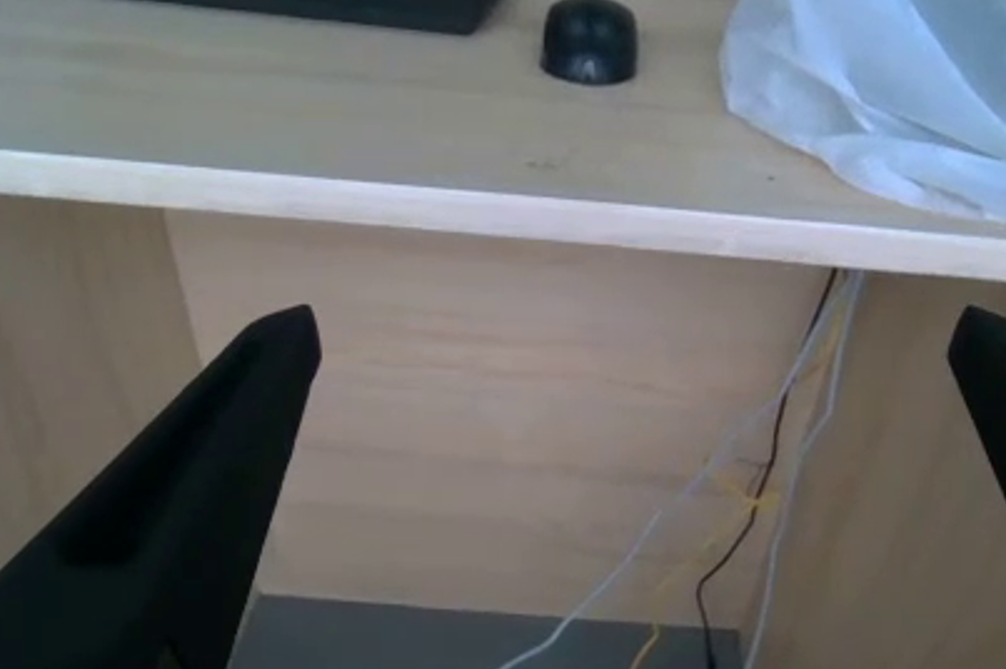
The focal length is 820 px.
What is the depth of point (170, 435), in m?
0.10
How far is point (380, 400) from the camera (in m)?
0.95
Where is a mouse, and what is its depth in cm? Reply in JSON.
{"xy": [590, 33], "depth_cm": 39.8}
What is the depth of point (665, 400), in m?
0.93
